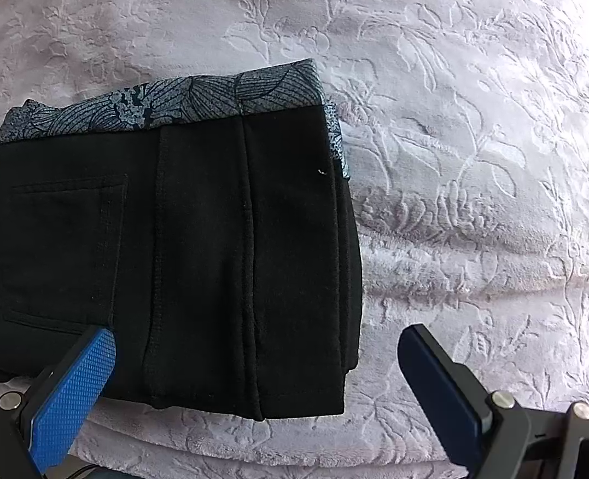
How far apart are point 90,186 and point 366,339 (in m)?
0.224

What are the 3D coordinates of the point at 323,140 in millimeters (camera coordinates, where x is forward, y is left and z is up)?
(180, -17, 54)

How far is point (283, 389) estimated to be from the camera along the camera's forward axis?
0.165 meters

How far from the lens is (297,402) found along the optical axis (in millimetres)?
166

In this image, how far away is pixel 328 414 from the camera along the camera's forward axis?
0.555ft

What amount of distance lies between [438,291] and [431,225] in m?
0.051

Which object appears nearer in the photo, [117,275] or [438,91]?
[117,275]

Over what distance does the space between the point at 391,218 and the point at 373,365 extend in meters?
0.109

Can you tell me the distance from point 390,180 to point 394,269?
66mm

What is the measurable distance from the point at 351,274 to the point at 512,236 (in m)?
0.164

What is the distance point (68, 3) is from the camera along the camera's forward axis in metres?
0.245

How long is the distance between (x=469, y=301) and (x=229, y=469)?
9.15 inches

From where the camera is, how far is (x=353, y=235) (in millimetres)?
200

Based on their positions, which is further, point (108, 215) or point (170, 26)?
point (170, 26)

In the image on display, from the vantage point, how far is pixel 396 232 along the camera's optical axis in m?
0.243

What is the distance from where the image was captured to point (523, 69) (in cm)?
28.2

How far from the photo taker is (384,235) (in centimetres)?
24.3

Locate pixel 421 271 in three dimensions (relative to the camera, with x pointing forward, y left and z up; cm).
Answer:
(24.2, -9.7, -2.5)

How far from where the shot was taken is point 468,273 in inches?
9.58

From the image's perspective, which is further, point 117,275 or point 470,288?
point 470,288

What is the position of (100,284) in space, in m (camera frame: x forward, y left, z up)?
(0.184, 0.121, -0.029)
